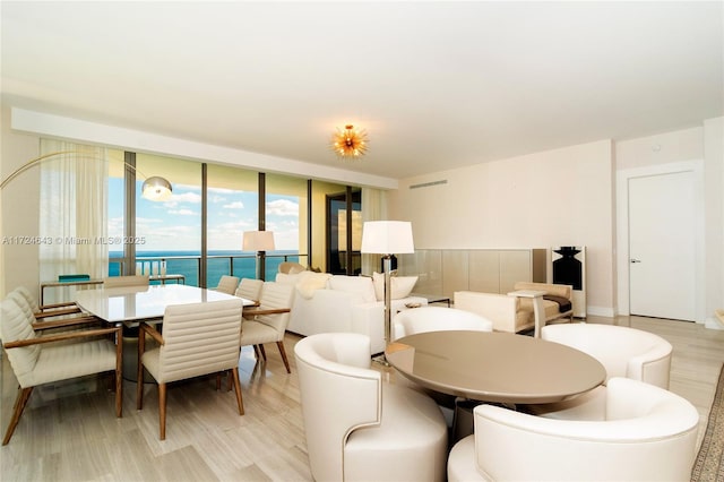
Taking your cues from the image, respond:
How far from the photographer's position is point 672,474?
881mm

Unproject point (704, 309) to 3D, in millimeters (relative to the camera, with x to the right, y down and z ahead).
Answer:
(4820, 964, 4848)

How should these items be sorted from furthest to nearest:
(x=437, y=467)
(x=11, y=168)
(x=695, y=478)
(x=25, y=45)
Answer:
(x=11, y=168), (x=25, y=45), (x=695, y=478), (x=437, y=467)

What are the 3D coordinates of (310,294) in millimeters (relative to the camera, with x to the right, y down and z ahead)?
(-615, 642, 4113)

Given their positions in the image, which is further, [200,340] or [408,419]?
[200,340]

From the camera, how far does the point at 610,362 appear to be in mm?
1896

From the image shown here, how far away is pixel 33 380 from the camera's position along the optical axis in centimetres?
211

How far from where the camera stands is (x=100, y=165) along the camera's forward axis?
4.96 metres

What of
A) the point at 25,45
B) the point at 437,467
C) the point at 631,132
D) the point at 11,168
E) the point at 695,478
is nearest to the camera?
the point at 437,467

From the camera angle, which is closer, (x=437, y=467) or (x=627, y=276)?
(x=437, y=467)

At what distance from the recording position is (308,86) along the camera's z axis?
3543mm

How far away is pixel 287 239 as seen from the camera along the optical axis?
23.8ft

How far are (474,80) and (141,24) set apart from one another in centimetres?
290

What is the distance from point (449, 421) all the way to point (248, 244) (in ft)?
12.8

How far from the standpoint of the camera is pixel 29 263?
14.4 feet

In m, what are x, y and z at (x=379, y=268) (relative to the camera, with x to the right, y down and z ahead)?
(0.45, 0.71, 8.83)

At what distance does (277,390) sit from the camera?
2805 millimetres

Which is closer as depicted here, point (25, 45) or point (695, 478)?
point (695, 478)

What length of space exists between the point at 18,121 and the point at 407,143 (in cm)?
505

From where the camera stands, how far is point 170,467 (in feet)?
6.02

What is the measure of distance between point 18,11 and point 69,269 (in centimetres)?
342

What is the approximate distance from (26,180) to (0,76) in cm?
150

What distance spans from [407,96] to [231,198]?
13.1 ft
